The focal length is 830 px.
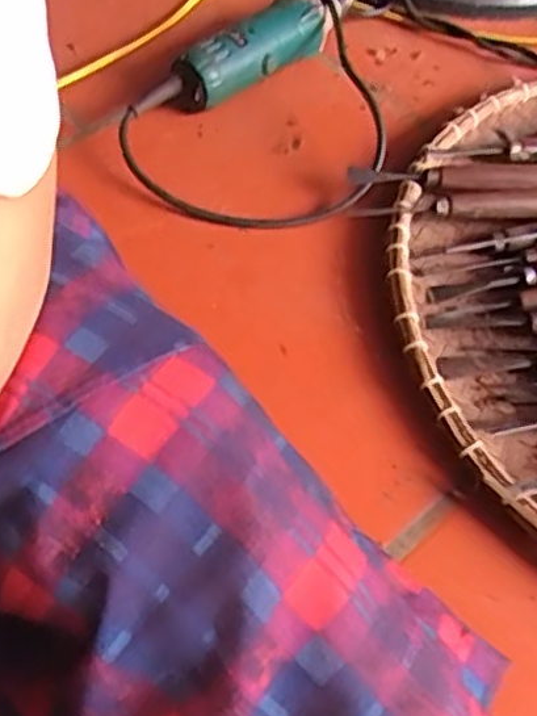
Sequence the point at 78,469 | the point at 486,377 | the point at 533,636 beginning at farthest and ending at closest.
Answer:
the point at 486,377 > the point at 533,636 > the point at 78,469

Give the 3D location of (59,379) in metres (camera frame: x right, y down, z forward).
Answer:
(-0.078, 0.008, 0.309)

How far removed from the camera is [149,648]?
298 mm

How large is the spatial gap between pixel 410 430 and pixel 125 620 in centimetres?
26.7

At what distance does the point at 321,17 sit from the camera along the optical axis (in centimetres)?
73.2

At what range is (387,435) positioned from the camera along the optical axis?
1.706 feet

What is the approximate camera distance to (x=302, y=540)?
0.31 m

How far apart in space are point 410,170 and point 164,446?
1.357ft

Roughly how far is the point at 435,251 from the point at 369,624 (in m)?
0.35

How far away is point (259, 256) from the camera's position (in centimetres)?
60.3

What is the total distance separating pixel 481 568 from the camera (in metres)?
0.47

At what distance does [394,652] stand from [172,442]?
114 mm

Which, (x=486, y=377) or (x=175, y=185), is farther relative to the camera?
(x=175, y=185)

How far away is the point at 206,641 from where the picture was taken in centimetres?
29.7

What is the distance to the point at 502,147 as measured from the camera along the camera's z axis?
681 millimetres

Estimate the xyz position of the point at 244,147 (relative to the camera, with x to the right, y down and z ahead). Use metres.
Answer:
(-0.020, -0.171, 0.681)

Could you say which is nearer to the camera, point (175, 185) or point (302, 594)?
point (302, 594)

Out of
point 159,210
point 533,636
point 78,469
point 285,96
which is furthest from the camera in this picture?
point 285,96

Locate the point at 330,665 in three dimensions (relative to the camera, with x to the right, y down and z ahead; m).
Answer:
(0.022, 0.111, 0.302)

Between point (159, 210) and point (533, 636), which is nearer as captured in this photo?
point (533, 636)

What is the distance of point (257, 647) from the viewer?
29.5 centimetres

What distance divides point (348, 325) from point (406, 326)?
40 mm

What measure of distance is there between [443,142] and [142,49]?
287 mm
